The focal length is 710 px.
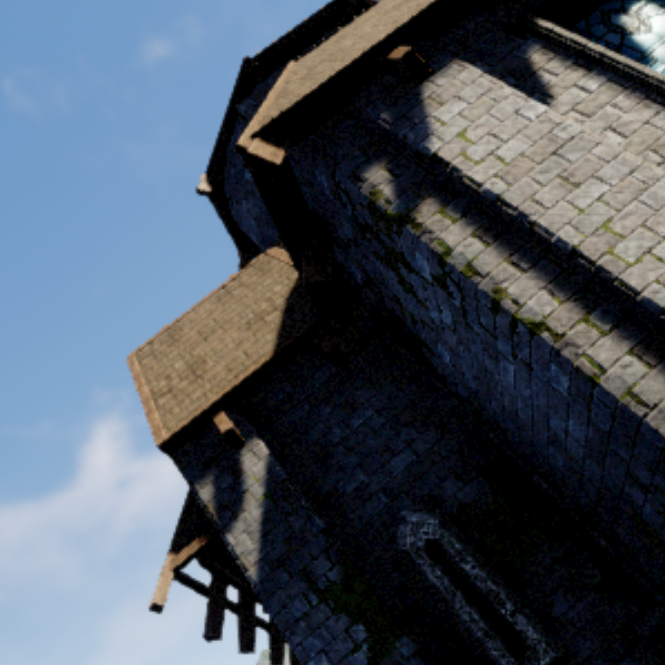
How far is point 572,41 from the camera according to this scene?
6.48m

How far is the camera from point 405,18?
685 cm

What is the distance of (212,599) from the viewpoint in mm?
9021

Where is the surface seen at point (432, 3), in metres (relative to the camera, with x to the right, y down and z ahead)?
(0.91, -3.07, 6.56)

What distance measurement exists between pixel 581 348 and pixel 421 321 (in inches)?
97.0

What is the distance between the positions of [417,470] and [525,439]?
1415 millimetres

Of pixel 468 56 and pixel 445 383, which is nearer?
pixel 468 56

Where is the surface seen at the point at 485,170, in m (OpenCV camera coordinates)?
(1.22, -1.33, 5.82)

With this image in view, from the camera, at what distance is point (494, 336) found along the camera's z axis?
5914 mm

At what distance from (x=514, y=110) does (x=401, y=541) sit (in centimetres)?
444

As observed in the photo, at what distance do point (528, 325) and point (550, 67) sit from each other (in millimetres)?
2721

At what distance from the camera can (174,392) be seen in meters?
9.46

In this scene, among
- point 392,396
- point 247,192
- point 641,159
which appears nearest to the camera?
point 641,159

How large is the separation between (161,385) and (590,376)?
647cm

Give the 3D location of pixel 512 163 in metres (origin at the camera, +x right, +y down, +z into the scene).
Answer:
(1.42, -1.37, 5.79)

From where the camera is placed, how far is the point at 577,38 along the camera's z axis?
21.2ft

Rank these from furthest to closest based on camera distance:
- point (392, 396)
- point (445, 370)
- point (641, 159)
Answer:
point (392, 396) > point (445, 370) > point (641, 159)

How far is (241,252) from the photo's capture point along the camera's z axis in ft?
51.9

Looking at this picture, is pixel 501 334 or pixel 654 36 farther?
pixel 654 36

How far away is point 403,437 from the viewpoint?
8.28 m

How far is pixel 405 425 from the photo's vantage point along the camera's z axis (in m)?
8.35

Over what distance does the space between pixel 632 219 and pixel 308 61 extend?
5313mm
